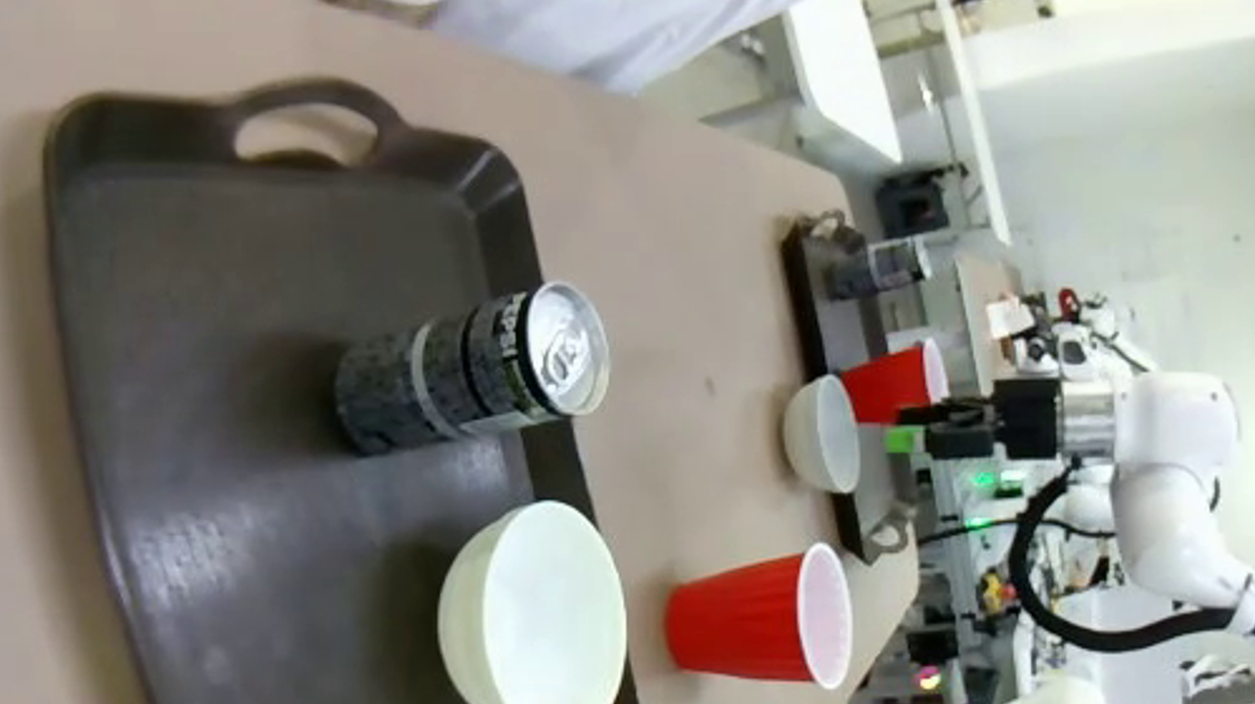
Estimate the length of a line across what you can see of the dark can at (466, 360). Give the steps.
Real span ≈ 4.8 cm
Endpoints: (455, 316), (485, 433)
Apparent span = √((485 - 455)² + (433 - 316)²) = 121 px
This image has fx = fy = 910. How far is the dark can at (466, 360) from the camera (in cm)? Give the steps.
Depth = focal length × real span / apparent span = 910 × 4.8 / 121 = 36.1 cm
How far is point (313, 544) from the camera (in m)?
0.37
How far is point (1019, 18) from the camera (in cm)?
370.4
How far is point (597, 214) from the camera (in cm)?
61.4
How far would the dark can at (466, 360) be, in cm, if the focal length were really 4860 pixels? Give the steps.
Depth = focal length × real span / apparent span = 4860 × 4.8 / 121 = 192.8 cm
